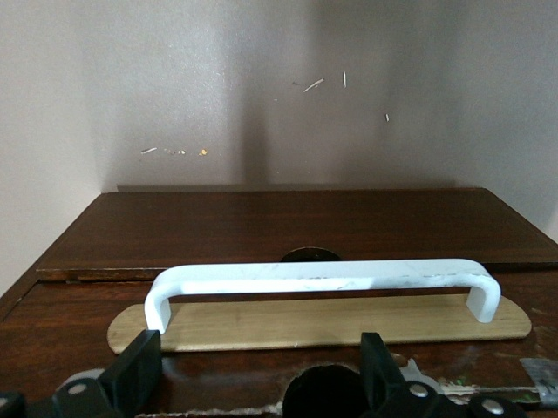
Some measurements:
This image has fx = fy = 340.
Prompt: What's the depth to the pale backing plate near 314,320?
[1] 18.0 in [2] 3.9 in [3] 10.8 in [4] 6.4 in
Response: 4

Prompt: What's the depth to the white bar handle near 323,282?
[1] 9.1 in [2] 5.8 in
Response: 2

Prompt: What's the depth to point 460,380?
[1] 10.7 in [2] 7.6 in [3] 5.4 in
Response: 3

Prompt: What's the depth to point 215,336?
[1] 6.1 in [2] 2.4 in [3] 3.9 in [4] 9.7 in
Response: 1

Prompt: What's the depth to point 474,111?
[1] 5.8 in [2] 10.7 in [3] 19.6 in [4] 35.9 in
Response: 2

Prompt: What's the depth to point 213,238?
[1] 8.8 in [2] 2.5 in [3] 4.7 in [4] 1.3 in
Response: 1

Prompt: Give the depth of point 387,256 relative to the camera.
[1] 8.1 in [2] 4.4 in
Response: 1

